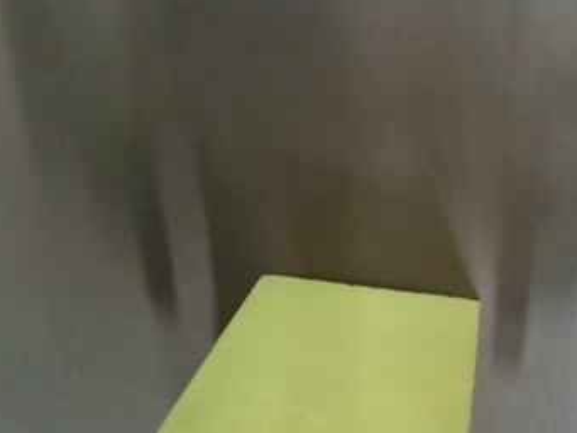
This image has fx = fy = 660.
How much distance separates the camera from point (251, 261)?
(a) 12.2cm
(b) 5.6cm
(c) 18.2cm
(d) 8.3cm
c
what's the real distance point (251, 261) to point (342, 286)
(a) 2.7cm
(b) 4.4cm
a
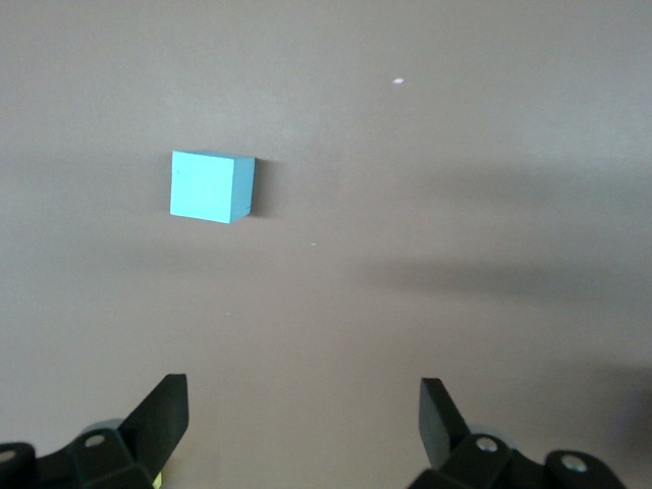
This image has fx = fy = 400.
How much distance separates the camera from point (580, 16)?
(a) 23.4cm
(b) 34.0cm
(c) 49.3cm
(d) 16.1cm
b
what's the real distance point (334, 242) to point (580, 16)
(a) 29.8cm
(b) 59.1cm
a
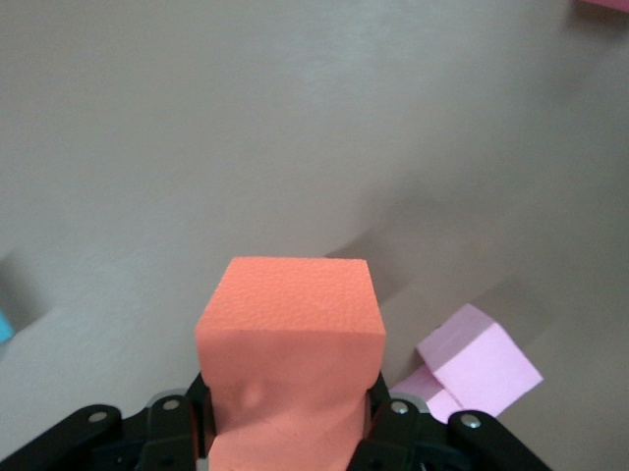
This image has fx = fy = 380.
How much distance separates the camera from point (414, 228)?
(a) 19.7cm
(b) 33.0cm
b
what's the real distance point (346, 276) to point (61, 223)
(a) 59.4cm
(b) 13.6cm
(c) 28.4cm
c
